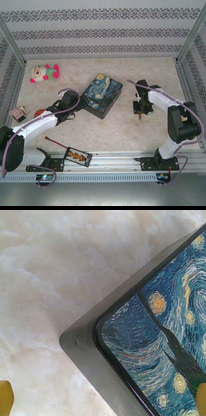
How far should I advance the hand so its fingertips are level with the tin box located at x=176, y=327? Roughly is fine. Spell it out.
six centimetres
how much do we translate the arm in the plane normal to the approach direction to target the tin box located at x=176, y=327
Roughly is fine. Spell it out.
six centimetres to the right and one centimetre up
